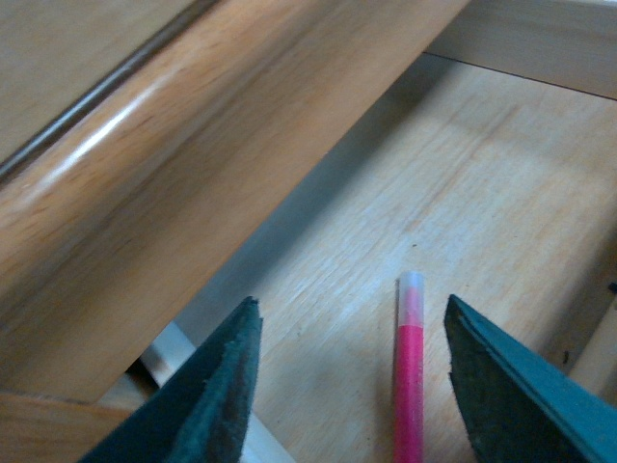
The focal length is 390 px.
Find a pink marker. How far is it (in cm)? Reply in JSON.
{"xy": [410, 387], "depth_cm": 22.7}
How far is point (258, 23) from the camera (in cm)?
10.6
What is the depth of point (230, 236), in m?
0.167
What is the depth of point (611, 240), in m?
0.238
